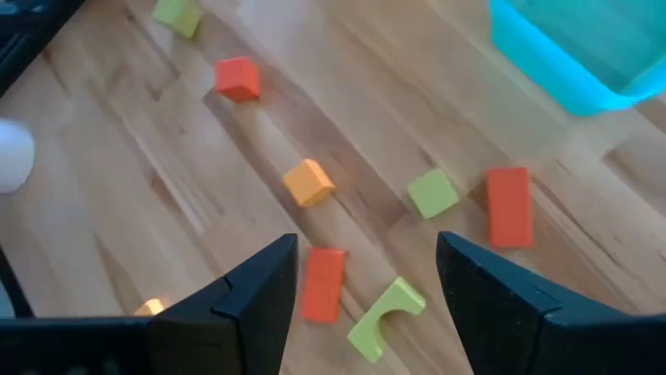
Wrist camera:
### If the image were rotated 180 degrees, which side of the orange block seen at (x=510, y=202) would the orange cube seen at (x=308, y=183) be on, left or right?
1. left
2. right
2

### Would moving the gripper right in the camera's view bring it closer to the orange block seen at (x=510, y=202)?
1. no
2. yes
2

